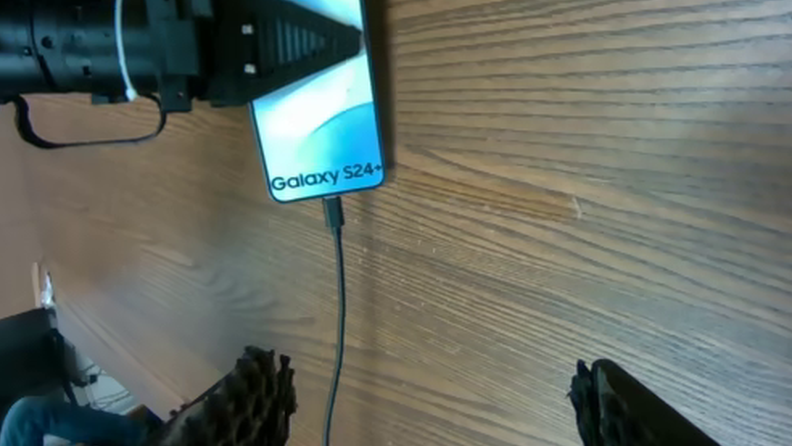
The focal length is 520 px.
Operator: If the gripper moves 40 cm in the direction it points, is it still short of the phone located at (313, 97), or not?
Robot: No.
